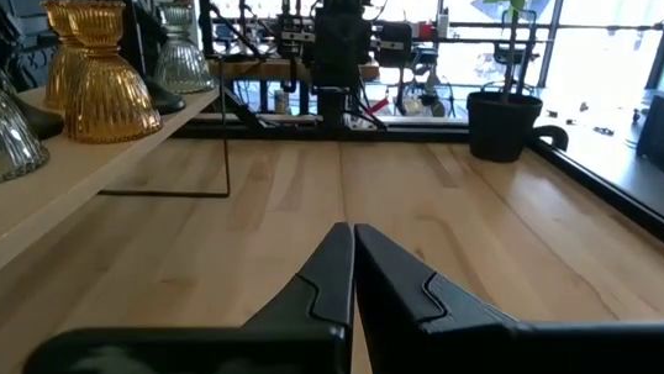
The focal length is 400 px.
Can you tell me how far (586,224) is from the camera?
48.7cm

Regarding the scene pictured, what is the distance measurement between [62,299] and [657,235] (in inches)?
24.38

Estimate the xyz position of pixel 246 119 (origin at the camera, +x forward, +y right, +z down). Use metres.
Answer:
(0.733, -0.159, -0.126)

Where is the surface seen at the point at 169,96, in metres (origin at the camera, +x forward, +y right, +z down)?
(0.352, -0.146, -0.081)

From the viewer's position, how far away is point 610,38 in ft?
12.169

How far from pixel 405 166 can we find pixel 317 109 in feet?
0.747

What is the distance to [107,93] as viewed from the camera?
0.269 metres

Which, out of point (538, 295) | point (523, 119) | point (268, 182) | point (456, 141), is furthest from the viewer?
point (456, 141)

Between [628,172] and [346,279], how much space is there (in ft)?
11.027

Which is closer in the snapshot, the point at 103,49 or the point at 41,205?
the point at 41,205

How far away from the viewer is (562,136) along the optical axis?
73.8 centimetres

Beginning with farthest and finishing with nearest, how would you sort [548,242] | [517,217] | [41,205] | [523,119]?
[523,119] → [517,217] → [548,242] → [41,205]

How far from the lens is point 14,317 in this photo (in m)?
0.322

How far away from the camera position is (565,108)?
3.860 meters

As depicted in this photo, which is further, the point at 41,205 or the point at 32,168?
the point at 32,168

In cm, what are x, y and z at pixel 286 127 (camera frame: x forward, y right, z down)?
(74.3, -8.4, -11.1)

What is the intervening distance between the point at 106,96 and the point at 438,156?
0.547 metres

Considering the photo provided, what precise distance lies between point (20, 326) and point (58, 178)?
17.8 cm

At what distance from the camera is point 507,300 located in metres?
0.359

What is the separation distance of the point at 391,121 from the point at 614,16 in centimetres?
402.4

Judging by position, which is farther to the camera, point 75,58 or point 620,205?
point 620,205

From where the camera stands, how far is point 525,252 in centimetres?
42.9

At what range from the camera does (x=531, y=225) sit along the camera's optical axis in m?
0.481
